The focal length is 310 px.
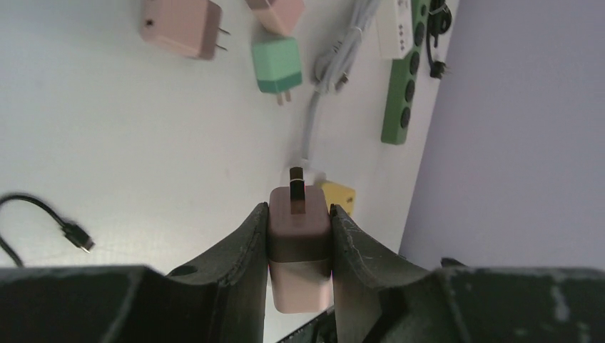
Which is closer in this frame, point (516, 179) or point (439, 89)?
point (516, 179)

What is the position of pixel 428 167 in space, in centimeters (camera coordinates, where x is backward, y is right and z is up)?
(-78.0, 31.7, 1.3)

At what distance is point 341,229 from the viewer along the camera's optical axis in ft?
0.350

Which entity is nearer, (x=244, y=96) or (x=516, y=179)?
(x=244, y=96)

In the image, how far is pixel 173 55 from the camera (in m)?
0.231

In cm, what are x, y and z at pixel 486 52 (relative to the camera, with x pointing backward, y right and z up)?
(-69.1, 41.6, 27.3)

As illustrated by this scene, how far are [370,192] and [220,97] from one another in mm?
371

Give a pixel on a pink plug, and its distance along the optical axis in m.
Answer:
[300,246], 0.119 m

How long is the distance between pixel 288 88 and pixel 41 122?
192 millimetres

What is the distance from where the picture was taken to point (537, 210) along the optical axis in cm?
64.7

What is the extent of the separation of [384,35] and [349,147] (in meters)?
0.171

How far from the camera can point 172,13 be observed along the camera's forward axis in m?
0.199

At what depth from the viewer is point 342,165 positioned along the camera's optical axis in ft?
1.524

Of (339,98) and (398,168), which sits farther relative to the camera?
(398,168)

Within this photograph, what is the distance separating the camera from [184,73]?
0.241 metres

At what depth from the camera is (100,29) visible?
0.192 metres

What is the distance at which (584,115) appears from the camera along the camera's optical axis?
59.4cm

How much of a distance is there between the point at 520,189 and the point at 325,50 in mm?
567
